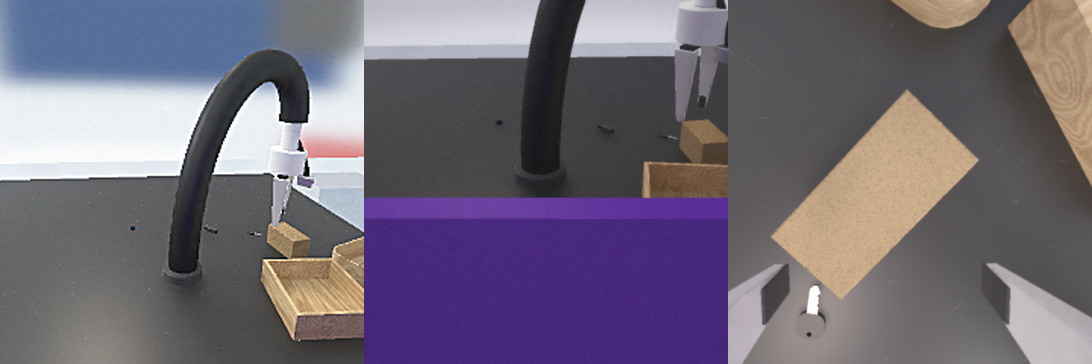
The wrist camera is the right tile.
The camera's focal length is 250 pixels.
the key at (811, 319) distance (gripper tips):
0.118 m
